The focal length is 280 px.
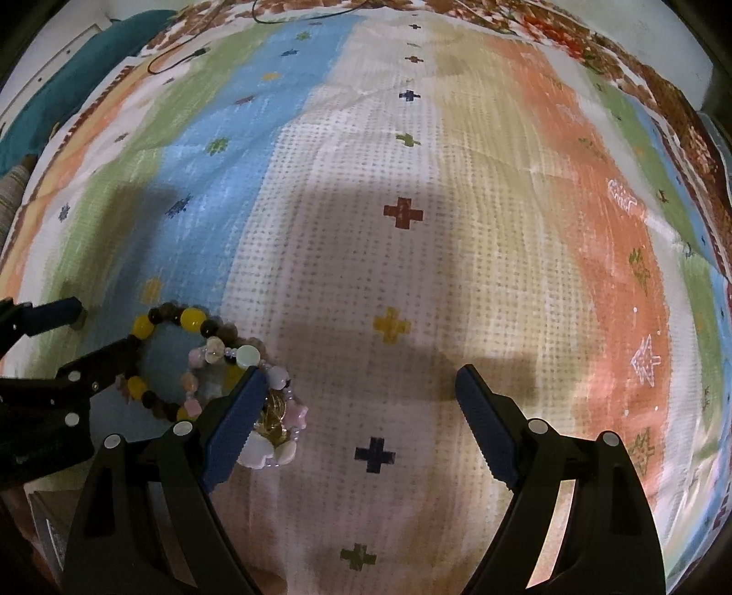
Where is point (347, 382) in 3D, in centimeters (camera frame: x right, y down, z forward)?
(-0.8, 3.5, 11.5)

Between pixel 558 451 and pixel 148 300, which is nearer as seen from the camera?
pixel 558 451

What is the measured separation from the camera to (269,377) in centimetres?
11.5

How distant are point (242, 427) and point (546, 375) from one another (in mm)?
135

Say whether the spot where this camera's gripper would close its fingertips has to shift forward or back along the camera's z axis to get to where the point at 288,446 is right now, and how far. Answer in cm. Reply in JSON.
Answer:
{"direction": "back", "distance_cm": 2.4}

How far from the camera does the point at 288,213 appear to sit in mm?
141

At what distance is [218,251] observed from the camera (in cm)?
13.6

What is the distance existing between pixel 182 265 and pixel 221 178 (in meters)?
0.06

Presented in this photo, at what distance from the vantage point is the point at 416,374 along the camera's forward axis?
0.12 metres

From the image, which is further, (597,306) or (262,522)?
(597,306)

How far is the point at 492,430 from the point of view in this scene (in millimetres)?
77

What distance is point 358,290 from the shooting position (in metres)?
0.13

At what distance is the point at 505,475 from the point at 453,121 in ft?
0.67

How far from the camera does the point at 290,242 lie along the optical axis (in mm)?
135

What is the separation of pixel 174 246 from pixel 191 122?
14.1cm

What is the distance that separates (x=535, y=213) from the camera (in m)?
0.14

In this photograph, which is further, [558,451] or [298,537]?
[298,537]

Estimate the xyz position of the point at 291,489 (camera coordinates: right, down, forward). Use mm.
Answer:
(-32, 84, 100)

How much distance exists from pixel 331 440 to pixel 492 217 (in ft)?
0.45

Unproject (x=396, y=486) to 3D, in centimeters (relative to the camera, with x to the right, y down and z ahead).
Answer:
(1.3, 7.9, 9.9)

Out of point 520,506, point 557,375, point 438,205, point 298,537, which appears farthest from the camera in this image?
point 438,205

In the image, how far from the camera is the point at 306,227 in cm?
13.8

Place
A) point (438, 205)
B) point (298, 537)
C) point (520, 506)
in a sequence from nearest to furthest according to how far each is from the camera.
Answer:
1. point (520, 506)
2. point (298, 537)
3. point (438, 205)

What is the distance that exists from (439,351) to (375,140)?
0.13 m

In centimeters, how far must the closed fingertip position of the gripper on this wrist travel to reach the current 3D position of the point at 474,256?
7.8

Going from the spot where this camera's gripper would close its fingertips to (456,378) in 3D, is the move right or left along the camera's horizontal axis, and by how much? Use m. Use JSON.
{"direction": "right", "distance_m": 0.038}

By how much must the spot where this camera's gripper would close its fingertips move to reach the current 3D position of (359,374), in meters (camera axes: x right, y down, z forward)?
(-0.003, -0.005, -0.014)
